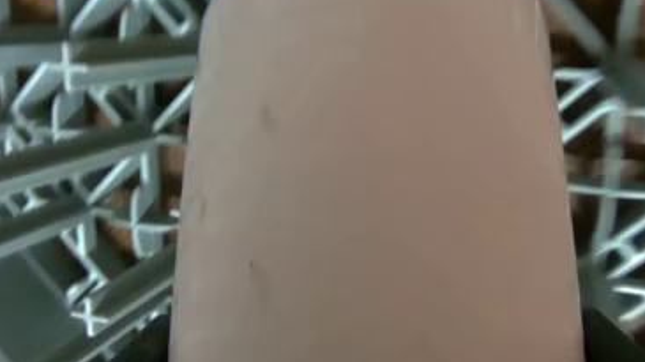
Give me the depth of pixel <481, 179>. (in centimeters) About 7.9 cm.
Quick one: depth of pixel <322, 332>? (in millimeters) About 72 mm.
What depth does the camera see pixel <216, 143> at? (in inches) About 3.5 in.
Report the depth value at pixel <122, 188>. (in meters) About 0.276 m.
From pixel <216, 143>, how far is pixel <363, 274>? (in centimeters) About 3.2 cm.
